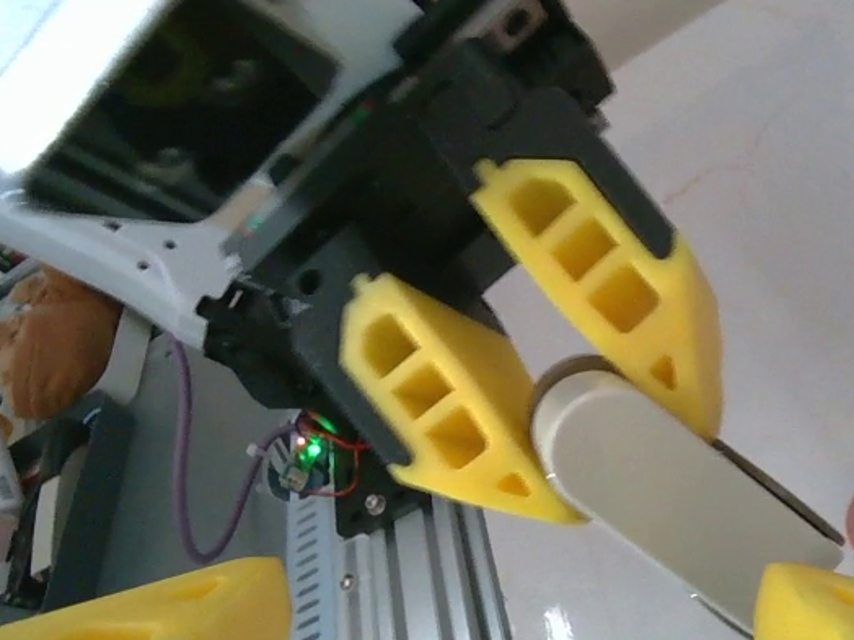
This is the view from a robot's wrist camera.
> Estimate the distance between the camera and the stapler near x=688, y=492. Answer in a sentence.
The camera's distance to the stapler near x=688, y=492 comes out to 0.109 m.
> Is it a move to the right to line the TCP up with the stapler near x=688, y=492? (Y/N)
Y
